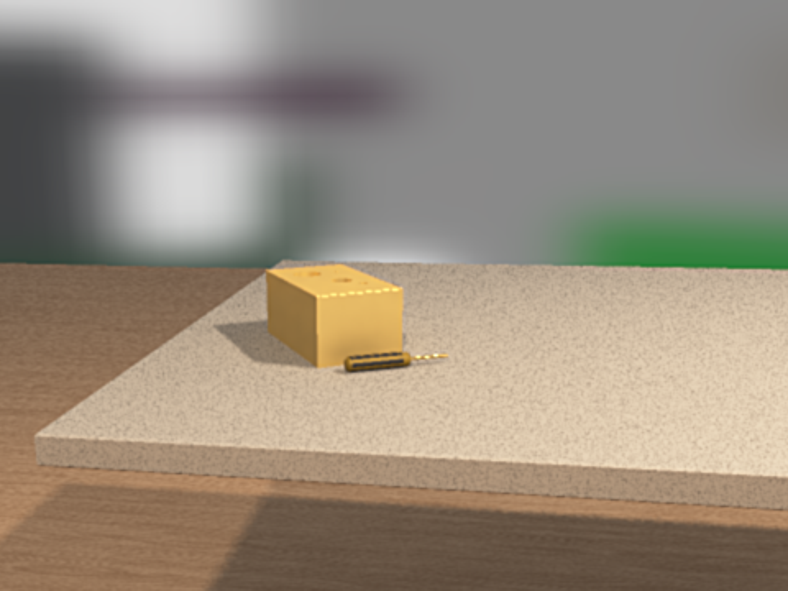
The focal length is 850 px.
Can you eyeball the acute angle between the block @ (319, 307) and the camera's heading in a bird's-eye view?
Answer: 26°
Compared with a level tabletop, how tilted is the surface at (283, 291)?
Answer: 89°
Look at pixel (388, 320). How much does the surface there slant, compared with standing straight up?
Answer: 0°
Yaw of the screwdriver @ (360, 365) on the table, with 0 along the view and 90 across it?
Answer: 70°
